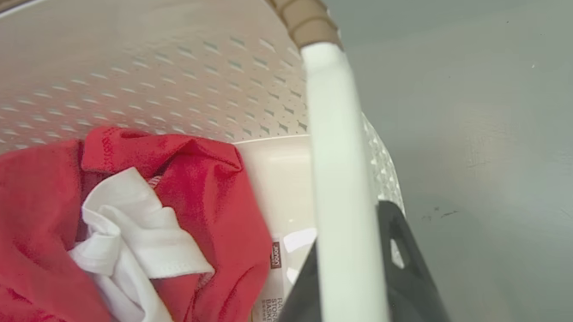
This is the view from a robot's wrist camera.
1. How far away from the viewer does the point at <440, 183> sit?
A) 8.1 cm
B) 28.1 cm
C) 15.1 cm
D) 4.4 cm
B
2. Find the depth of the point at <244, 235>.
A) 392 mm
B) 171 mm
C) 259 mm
C
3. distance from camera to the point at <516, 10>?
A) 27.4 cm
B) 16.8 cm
A
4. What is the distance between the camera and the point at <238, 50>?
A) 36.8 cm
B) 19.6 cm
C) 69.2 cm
B
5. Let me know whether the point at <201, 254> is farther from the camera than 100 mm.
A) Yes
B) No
A
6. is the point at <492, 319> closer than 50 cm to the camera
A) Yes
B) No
A
